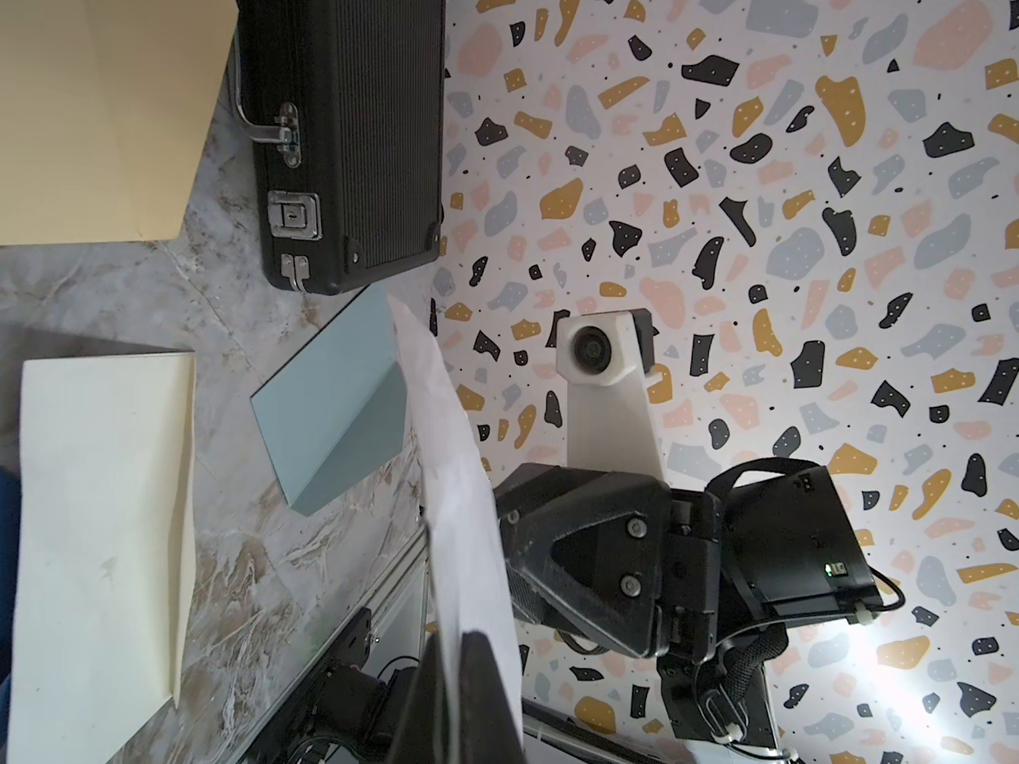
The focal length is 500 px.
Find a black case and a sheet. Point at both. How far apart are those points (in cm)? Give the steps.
Black case: pixel (343, 7), depth ≈ 30.7 cm
Sheet: pixel (108, 436), depth ≈ 25.9 cm
Difference across the image ≈ 26.4 cm
Depth difference = 30.7 - 25.9 = 4.8 cm
Total distance = sqrt(difference across the image^2 + depth difference^2) = sqrt(26.4^2 + 4.8^2) = 26.8 cm
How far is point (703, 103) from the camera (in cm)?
58.3
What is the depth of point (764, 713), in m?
0.287
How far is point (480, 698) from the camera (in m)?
0.074
